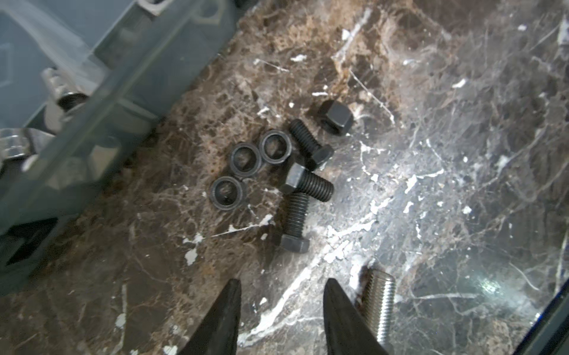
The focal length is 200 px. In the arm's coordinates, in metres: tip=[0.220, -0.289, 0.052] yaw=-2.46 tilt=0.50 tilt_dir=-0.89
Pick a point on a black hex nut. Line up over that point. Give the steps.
Black hex nut: at (335, 115)
Spot straight below the gripper: (280, 257)
Offset right in the image ≈ 0.032 m
Offset up in the image ≈ 0.085 m
Image right, in the arm's axes = (cos(yaw), sin(yaw)) = (cos(-2.46), sin(-2.46)) = (-0.777, -0.630)
Image up, in the arm's axes = (-sin(yaw), cos(yaw)) = (0.630, -0.777)
Move = offset right × image right + offset up × image up = 0.032 × (-0.777, -0.630) + 0.085 × (0.630, -0.777) = (0.029, -0.086) m
Goal = tip + move = (0.220, -0.289) + (0.029, -0.086) = (0.249, -0.375) m
Length of the move = √(0.029² + (-0.086)²) = 0.091 m
Lined up already (within 0.02 m)? 0.091 ≥ 0.02, so no
